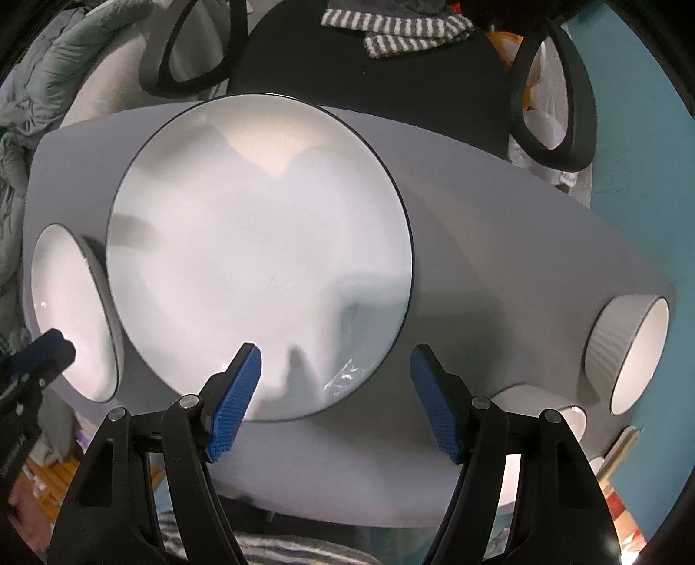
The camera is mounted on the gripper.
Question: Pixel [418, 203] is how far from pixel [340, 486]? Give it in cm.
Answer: About 22.5 cm.

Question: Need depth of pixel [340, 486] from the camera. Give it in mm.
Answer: About 179 mm.

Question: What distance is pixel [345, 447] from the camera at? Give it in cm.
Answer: About 16.7 cm.

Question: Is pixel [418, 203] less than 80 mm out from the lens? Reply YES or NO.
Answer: NO.

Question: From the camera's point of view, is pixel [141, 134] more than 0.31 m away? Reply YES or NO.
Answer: NO.

